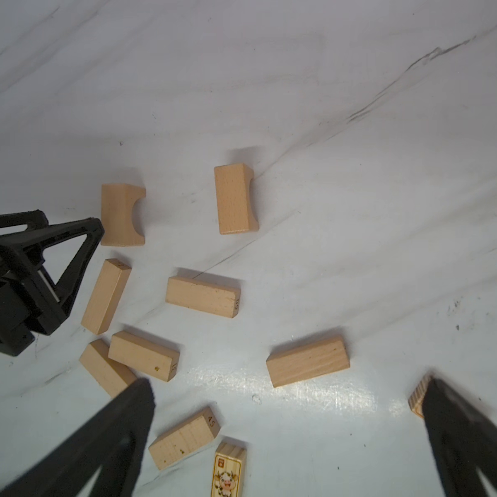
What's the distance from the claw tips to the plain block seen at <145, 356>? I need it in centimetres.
approximately 25.6 centimeters
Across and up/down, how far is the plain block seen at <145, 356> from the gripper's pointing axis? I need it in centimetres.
14.6 centimeters left / 15.0 centimeters down
